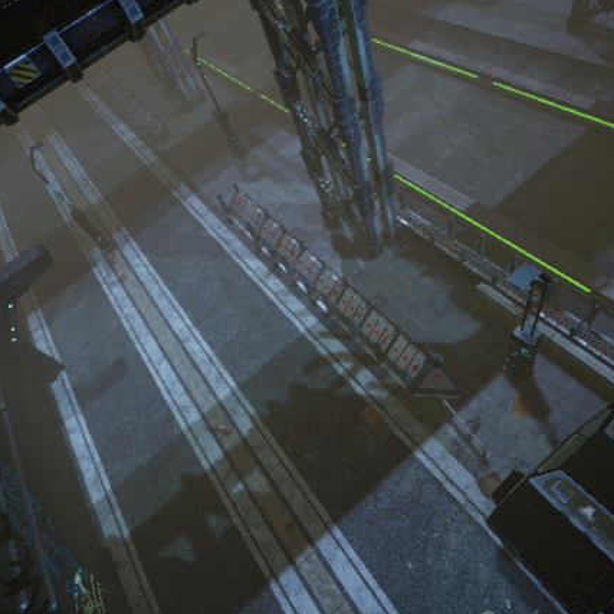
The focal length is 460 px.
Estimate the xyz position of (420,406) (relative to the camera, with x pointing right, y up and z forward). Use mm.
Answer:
(3179, -2763, 13678)

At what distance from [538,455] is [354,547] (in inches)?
205

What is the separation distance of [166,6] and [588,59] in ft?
61.0

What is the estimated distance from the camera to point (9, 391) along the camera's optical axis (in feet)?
46.6

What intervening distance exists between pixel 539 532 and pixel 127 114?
86.6 feet

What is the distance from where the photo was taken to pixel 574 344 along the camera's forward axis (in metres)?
12.7

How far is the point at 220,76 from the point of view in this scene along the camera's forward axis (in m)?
27.7

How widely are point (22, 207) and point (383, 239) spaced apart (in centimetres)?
2012

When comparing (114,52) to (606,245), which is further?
(114,52)

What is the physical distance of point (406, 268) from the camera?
16095mm

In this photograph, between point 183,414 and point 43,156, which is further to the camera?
point 43,156

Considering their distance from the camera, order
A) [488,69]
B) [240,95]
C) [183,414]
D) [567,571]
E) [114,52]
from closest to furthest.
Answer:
[567,571]
[183,414]
[488,69]
[240,95]
[114,52]

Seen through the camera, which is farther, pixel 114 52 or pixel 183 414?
pixel 114 52

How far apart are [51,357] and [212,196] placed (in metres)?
9.51

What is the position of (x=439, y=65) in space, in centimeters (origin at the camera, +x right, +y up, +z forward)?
(650, 1207, 2255)

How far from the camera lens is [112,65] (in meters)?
30.3

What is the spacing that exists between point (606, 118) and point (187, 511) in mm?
20208

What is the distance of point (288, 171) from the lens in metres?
20.1

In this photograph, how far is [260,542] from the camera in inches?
507

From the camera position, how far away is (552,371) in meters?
13.3

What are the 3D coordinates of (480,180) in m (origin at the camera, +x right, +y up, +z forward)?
(6.87, 5.12, 18.58)

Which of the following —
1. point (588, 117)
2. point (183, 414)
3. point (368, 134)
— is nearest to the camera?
point (368, 134)

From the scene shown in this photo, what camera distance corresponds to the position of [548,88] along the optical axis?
755 inches
